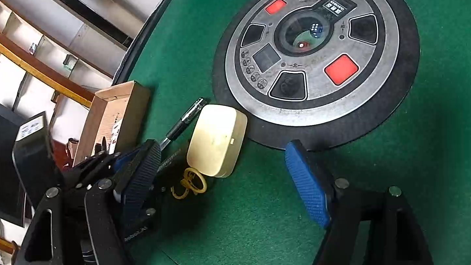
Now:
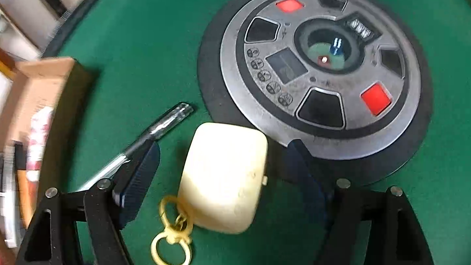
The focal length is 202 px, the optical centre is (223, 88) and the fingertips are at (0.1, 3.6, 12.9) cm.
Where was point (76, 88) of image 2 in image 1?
[138, 102]
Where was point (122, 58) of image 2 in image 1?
[168, 74]
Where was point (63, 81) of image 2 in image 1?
[129, 99]
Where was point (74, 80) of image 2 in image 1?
[135, 96]
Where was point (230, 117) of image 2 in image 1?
[228, 102]
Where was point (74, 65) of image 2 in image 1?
[134, 85]
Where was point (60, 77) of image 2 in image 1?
[127, 95]
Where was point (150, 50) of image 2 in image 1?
[185, 66]
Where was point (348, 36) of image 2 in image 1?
[320, 18]
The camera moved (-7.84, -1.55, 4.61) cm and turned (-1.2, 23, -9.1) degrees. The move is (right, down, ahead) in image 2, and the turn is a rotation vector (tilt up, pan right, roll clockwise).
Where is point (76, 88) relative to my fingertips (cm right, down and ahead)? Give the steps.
Same point in image 1: (138, 102)
Lens distortion: too large to triangulate
Depth: about 17.2 cm
Right of the camera: about -15.5 cm
Down from the camera: about 0.0 cm
Offset = (right, down, depth) - fingertips = (-15.5, 0.0, 17.2) - (0.1, 3.6, 12.9) = (-15.6, -3.6, 4.3) cm
Would the fingertips close on that exact spot? no
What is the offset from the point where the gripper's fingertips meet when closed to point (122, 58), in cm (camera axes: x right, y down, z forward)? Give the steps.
Same point in image 1: (168, 74)
Lens distortion: too large to triangulate
Depth: about 19.5 cm
Right of the camera: about -10.8 cm
Down from the camera: about -3.2 cm
Offset = (right, down, depth) - fingertips = (-10.8, -3.2, 19.5) - (0.1, 3.6, 12.9) = (-10.9, -6.8, 6.6) cm
Would the fingertips close on that exact spot? no
